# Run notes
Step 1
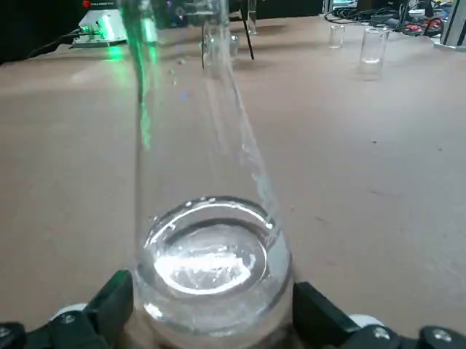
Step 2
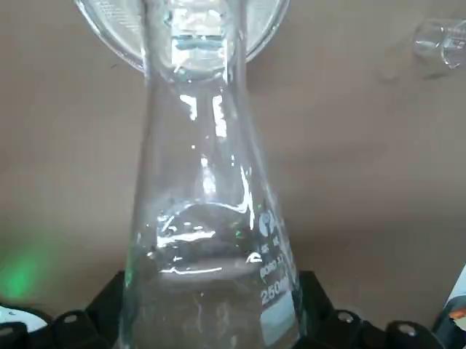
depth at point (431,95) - 16.6 in
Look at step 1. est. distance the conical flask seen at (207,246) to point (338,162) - 6.0 in
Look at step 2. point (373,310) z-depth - 28.3 in
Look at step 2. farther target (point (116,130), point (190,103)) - point (116,130)
